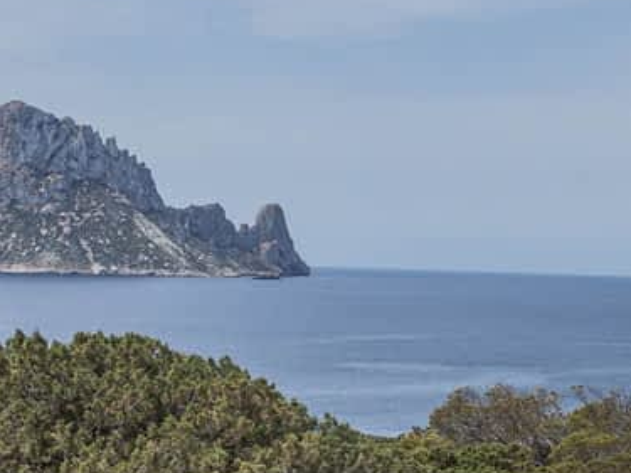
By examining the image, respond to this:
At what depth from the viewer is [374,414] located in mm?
45834

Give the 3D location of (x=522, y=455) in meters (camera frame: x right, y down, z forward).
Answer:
(2.34, 2.46, 13.01)

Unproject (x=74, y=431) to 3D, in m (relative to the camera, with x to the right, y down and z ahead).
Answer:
(-1.70, 1.38, 8.41)

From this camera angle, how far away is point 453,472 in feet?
35.4

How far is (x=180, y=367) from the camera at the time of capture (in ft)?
30.3

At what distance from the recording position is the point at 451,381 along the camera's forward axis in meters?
62.5

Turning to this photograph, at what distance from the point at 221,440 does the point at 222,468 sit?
0.47 metres

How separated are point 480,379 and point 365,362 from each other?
11642 mm

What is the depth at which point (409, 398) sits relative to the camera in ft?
174

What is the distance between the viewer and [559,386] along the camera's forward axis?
60.4m

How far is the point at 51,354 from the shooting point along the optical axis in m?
9.15

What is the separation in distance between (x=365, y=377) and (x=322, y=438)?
5507 centimetres

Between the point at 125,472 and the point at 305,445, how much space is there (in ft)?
4.04

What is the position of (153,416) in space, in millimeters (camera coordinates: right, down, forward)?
(-1172, 1312, 8600)

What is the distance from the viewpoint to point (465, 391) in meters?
21.8

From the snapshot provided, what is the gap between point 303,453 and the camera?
26.4 feet
